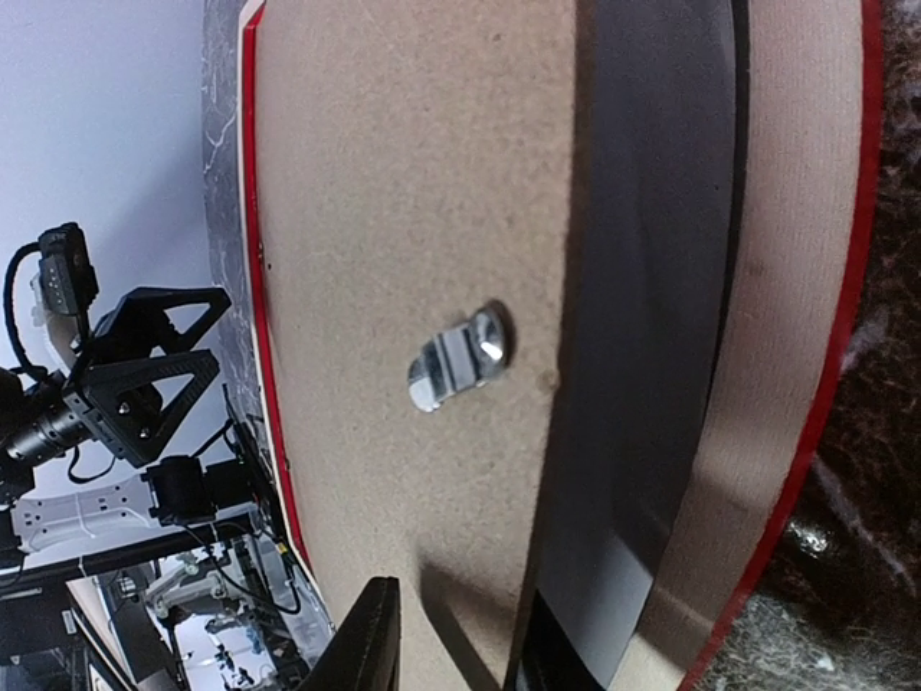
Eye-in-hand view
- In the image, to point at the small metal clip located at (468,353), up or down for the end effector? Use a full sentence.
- As shown by the wrist cam, the gripper reaches the small metal clip located at (468,353) in aim by moving up.
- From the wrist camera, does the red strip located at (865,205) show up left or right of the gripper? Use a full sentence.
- Relative to my fingers, the red strip located at (865,205) is on my right.
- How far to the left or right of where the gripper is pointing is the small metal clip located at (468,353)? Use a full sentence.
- The left/right displacement of the small metal clip located at (468,353) relative to the tool tip is 0.1 in right.
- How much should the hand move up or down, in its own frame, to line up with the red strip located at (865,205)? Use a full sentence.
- On the wrist cam picture, the red strip located at (865,205) is away from where the fingers aim, vertically, by 3.3 in up.
